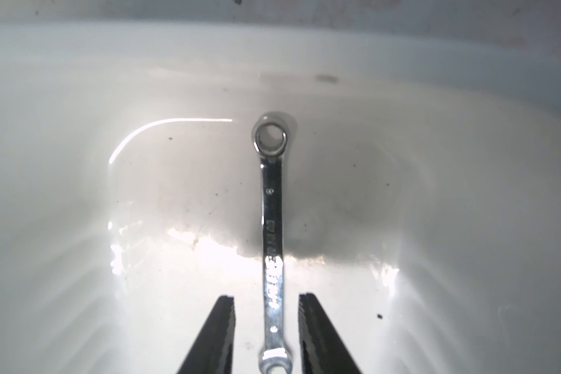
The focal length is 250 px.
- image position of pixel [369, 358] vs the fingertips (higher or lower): lower
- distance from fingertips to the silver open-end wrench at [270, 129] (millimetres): 62
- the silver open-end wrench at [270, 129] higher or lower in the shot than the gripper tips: higher
